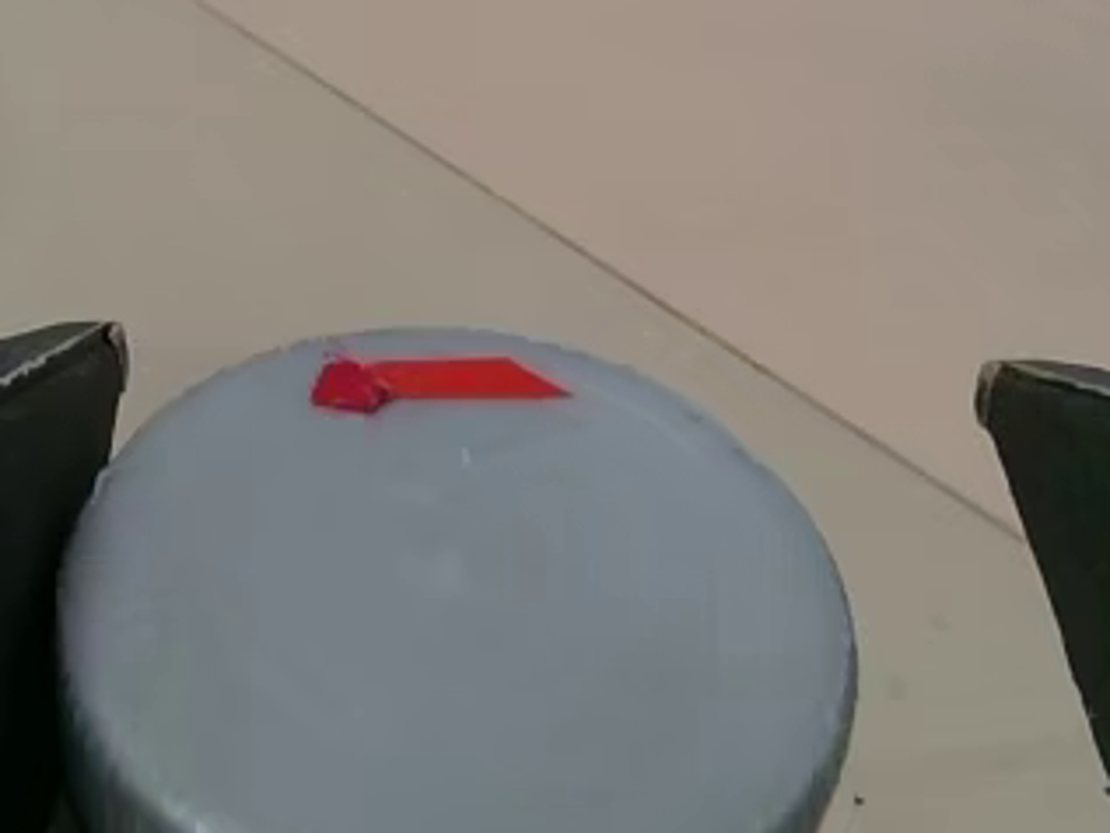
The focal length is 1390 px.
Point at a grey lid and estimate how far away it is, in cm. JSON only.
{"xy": [449, 621], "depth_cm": 7.3}
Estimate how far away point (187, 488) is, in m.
0.080
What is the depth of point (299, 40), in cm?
49.7
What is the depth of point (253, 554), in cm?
7.6
